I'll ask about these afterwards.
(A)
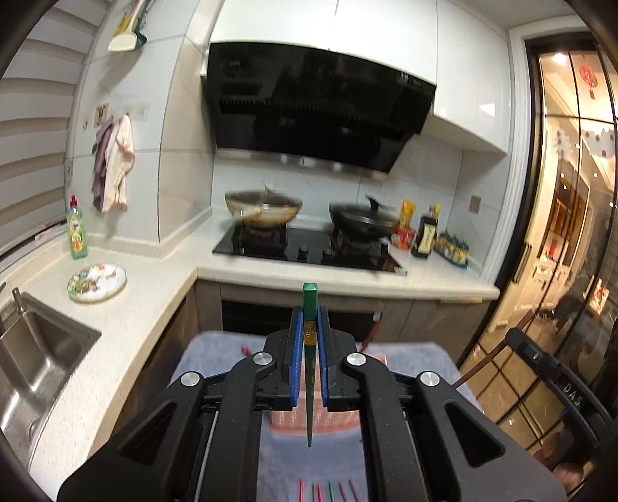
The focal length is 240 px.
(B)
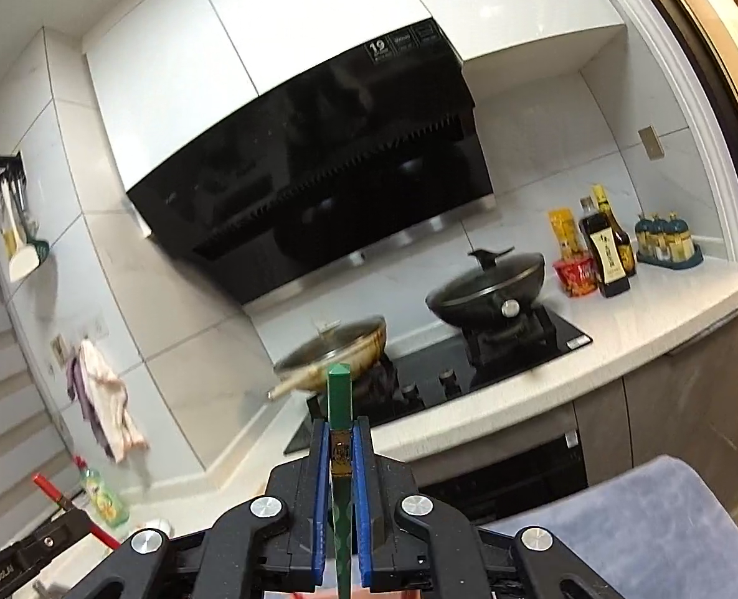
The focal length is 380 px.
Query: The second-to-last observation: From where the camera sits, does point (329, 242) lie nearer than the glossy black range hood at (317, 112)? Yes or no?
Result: No.
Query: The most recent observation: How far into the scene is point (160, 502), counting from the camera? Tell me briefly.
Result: Point (160, 502) has a depth from the camera of 0.823 meters.
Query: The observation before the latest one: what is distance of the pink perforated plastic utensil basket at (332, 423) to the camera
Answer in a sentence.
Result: The image puts the pink perforated plastic utensil basket at (332, 423) at a depth of 0.327 meters.
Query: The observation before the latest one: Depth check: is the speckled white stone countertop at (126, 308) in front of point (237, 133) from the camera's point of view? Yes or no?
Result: Yes.
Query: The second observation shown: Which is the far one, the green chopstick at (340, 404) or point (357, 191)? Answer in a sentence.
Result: Between the green chopstick at (340, 404) and point (357, 191), the object deeper in the scene is point (357, 191).
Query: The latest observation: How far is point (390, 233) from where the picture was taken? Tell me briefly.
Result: The depth of point (390, 233) is 1.162 meters.
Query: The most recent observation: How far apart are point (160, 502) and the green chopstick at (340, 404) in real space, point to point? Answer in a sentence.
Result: As the crow flies, point (160, 502) to the green chopstick at (340, 404) is 1.025 meters.
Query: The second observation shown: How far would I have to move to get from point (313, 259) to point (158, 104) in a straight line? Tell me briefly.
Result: Point (313, 259) and point (158, 104) sit about 0.671 meters from each other.
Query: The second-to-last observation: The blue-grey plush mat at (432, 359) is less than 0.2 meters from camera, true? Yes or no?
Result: No.
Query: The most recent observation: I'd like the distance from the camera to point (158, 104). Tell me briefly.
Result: Point (158, 104) lies at roughly 0.842 meters from the camera.
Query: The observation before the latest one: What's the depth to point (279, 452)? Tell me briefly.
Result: Point (279, 452) has a depth from the camera of 0.289 meters.
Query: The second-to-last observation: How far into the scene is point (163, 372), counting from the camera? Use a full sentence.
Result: The distance between the camera and point (163, 372) comes out to 0.472 meters.
